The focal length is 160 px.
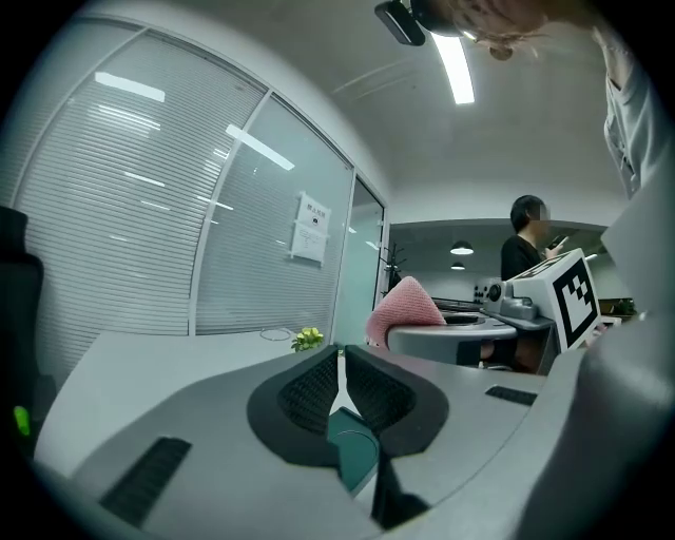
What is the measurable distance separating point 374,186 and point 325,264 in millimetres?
1328

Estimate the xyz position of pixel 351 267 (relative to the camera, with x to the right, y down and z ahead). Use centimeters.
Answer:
(15.8, -2.3, 170.4)

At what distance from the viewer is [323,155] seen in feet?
3.806

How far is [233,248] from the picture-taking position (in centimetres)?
73.4

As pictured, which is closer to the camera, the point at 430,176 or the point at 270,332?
the point at 270,332

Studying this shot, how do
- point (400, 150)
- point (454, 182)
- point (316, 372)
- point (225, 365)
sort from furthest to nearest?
point (400, 150) > point (454, 182) > point (225, 365) > point (316, 372)

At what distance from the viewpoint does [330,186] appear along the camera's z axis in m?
1.254

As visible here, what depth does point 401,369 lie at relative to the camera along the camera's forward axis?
6.8cm

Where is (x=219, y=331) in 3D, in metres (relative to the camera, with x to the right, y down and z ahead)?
(-0.607, 0.323, 0.687)

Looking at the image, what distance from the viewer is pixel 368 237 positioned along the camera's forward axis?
195.9 cm

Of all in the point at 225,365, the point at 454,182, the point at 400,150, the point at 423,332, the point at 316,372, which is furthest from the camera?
the point at 400,150

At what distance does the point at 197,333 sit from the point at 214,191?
69.6 centimetres

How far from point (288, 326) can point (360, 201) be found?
1.511 metres

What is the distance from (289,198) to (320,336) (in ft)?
2.802

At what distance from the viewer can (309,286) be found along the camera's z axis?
116.3cm

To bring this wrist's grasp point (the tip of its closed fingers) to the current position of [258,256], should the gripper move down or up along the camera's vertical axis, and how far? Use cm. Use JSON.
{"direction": "up", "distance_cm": 12.6}

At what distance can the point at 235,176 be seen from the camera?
0.687m

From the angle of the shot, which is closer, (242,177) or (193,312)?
(193,312)

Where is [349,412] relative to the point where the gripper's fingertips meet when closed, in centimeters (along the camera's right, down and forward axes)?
(1.9, 25.2, 16.1)

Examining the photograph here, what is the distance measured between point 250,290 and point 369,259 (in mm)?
1502

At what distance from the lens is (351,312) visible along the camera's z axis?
177.9cm

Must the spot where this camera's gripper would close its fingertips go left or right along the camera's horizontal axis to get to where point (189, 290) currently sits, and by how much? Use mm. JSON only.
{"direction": "left", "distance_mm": 681}

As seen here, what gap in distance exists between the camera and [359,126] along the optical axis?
1546 millimetres

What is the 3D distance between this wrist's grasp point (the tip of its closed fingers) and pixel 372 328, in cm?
4.6

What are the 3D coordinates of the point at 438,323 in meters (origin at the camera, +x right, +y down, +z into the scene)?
(0.087, 0.046, 0.120)

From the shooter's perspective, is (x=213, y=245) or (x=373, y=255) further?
(x=373, y=255)

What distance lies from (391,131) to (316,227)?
219.7cm
